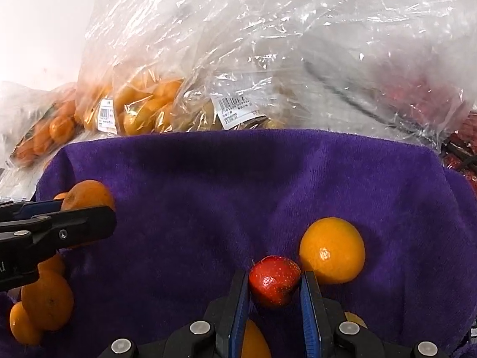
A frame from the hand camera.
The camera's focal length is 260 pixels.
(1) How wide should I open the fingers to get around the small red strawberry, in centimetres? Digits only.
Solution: 2.1
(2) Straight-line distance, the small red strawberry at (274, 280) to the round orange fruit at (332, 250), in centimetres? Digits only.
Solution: 3.2
